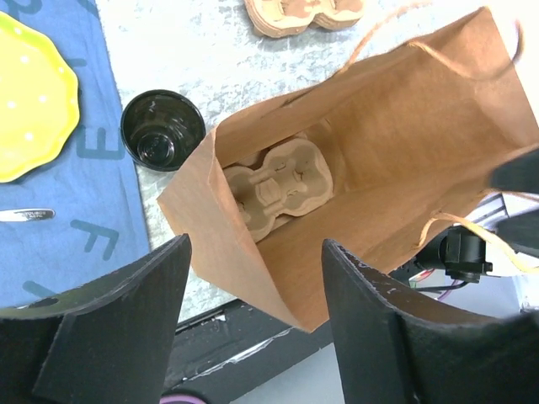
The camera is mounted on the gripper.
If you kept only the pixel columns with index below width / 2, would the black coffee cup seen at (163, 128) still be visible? yes
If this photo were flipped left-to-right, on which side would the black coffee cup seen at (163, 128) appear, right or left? right
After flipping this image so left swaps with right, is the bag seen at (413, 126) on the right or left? left
